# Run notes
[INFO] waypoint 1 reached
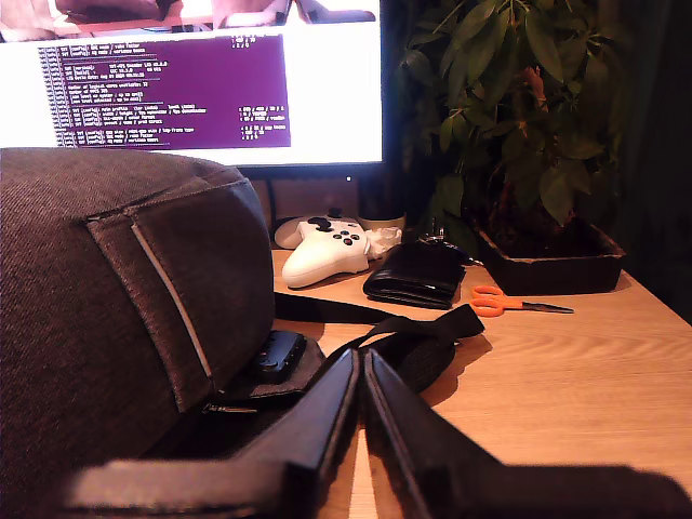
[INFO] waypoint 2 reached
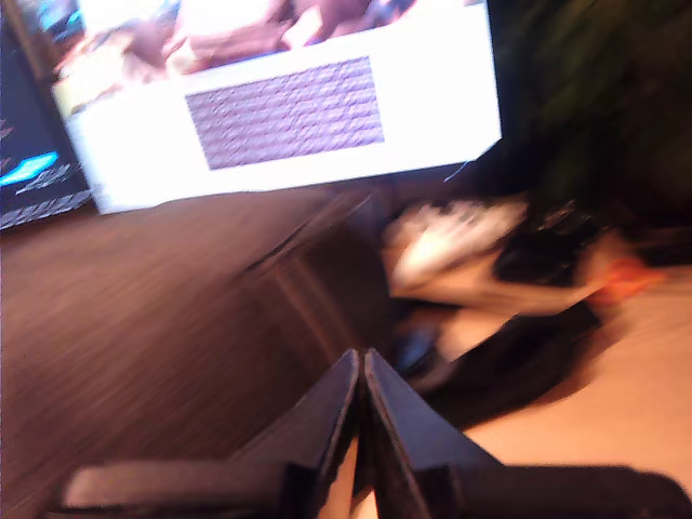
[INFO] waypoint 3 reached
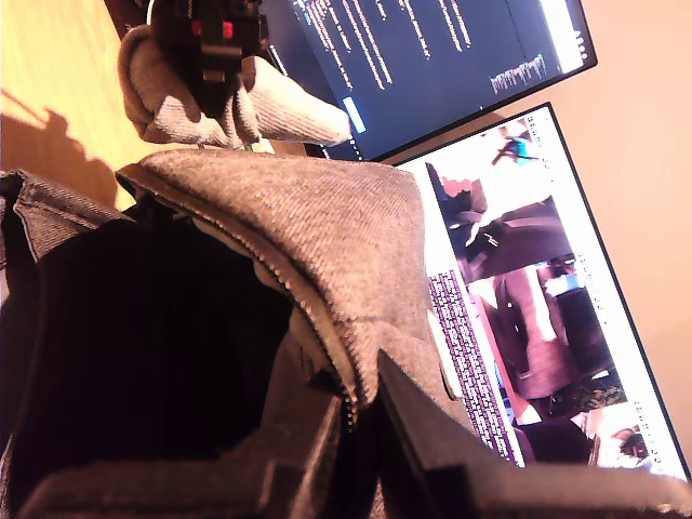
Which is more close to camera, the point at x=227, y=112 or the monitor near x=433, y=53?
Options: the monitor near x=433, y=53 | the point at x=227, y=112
the point at x=227, y=112
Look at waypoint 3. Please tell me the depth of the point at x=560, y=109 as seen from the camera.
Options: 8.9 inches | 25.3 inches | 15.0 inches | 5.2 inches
25.3 inches
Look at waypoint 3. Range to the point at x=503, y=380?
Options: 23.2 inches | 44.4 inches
23.2 inches
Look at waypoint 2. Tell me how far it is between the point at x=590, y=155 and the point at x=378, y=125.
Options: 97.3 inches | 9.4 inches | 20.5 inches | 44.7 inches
9.4 inches
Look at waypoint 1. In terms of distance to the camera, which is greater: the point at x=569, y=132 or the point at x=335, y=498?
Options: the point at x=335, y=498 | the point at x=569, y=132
the point at x=569, y=132
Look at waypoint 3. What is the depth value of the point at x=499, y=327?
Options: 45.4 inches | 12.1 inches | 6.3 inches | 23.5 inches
23.5 inches
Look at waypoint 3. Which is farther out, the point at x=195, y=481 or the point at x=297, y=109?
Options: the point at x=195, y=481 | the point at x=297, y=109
the point at x=297, y=109
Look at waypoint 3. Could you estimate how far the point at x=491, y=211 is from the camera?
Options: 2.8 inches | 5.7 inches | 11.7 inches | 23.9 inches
23.9 inches
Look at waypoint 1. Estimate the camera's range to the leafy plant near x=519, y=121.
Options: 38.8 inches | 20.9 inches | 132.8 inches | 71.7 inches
20.9 inches
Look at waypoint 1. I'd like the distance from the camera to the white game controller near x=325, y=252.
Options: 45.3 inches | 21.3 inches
21.3 inches
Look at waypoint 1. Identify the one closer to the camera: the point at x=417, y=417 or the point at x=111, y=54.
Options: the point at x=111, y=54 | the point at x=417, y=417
the point at x=417, y=417
